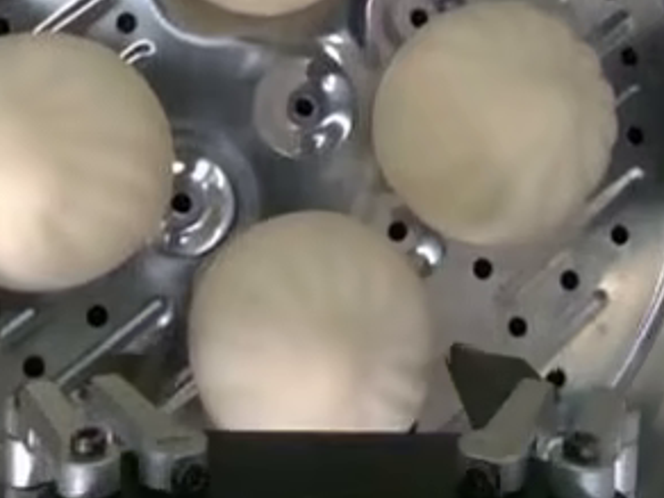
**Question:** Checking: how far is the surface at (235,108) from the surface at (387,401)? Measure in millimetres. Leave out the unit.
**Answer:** 105

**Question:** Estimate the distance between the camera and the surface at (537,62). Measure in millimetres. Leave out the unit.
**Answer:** 211

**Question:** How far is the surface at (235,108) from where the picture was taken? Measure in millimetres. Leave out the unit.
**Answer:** 242

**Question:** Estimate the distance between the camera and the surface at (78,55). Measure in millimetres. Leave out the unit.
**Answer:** 197

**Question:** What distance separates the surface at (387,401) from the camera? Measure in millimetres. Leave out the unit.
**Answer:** 232

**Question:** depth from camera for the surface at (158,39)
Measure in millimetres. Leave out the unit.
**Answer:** 237

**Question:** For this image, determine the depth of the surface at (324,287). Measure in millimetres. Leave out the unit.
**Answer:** 232

